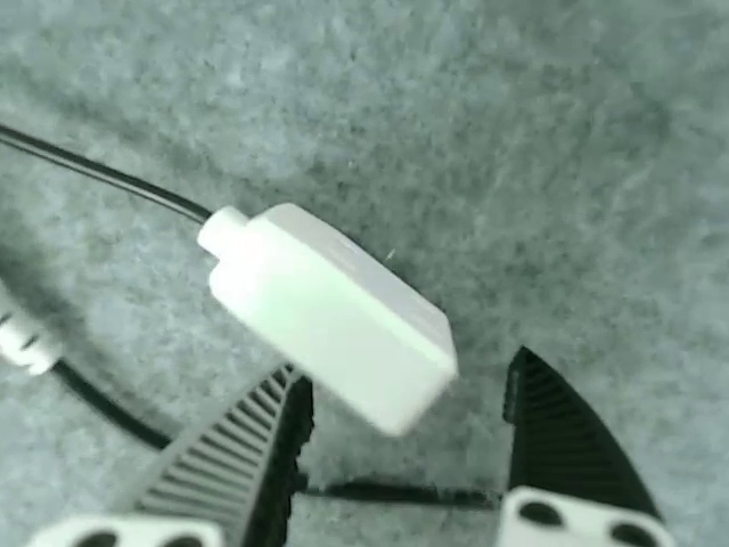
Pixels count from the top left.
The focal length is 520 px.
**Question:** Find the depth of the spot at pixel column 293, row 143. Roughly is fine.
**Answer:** I'd estimate 13 cm.

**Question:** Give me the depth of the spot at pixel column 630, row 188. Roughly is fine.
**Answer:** Somewhere near 13 cm.

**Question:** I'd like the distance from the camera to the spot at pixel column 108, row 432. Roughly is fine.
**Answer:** Maybe 15 cm.

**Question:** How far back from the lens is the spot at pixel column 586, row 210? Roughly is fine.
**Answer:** Close to 13 cm.

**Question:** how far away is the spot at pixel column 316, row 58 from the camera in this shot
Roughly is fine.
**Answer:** It's about 12 cm away.

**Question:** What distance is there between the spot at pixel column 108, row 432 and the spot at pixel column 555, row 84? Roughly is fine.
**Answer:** Close to 15 cm.

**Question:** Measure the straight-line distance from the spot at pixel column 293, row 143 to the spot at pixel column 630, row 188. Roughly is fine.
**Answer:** Just about 8 cm.

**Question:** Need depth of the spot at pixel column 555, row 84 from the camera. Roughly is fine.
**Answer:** It's 12 cm away.

